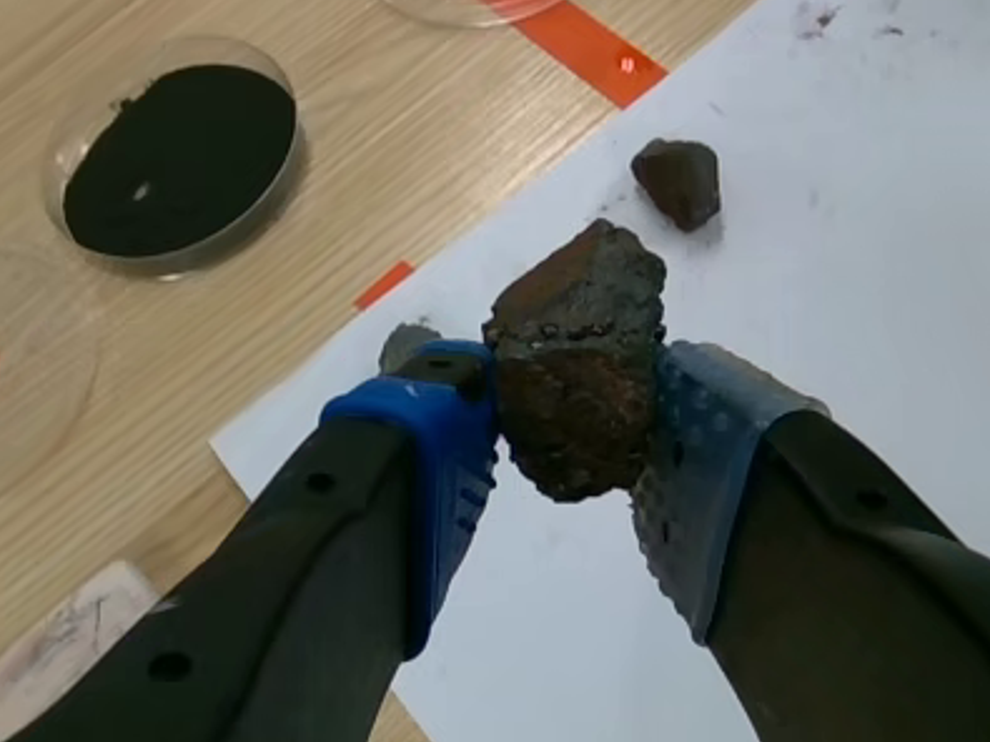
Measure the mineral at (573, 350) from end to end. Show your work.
Actual span ≈ 3.5 cm
Opposite edges: (573, 241), (573, 500)
Span in the image = 500 − 241 = 259 px
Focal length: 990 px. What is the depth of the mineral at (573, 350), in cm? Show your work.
Distance from the camera = focal length × actual span / span in the image = 990 × 3.5 / 259 = 13.4 cm
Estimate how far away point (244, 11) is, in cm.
34.2
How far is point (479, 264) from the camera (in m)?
0.282
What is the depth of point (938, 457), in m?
0.236
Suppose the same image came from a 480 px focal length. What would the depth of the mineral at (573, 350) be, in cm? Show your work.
Distance from the camera = focal length × actual span / span in the image = 480 × 3.5 / 259 = 6.5 cm
